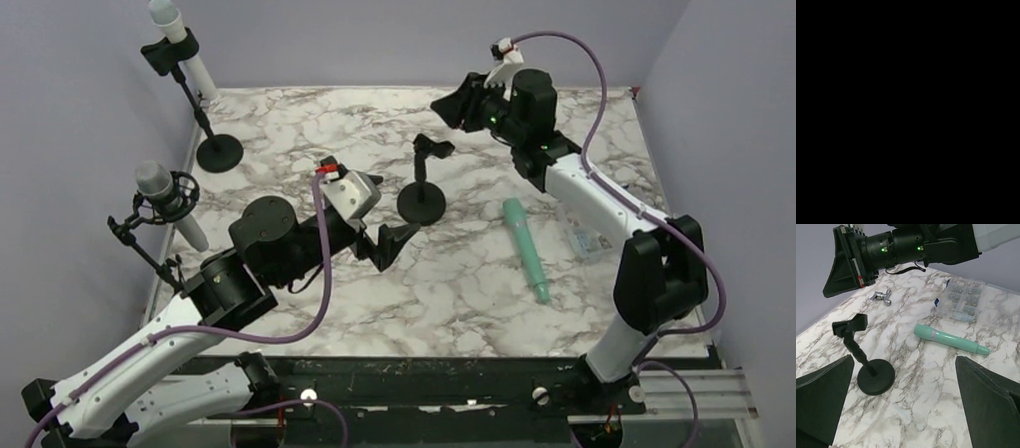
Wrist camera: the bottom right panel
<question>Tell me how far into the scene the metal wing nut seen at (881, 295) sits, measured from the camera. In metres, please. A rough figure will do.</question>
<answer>0.74</answer>
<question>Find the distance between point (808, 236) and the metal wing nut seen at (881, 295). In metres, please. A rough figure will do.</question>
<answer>0.30</answer>
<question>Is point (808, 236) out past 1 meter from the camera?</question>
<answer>no</answer>
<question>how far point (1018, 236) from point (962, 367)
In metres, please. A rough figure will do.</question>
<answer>0.22</answer>
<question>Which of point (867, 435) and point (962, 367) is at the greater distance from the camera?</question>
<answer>point (867, 435)</answer>
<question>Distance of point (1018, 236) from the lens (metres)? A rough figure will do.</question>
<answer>0.24</answer>
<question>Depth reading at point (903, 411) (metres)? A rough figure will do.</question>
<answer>0.46</answer>
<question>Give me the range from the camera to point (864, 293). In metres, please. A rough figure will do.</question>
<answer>0.80</answer>
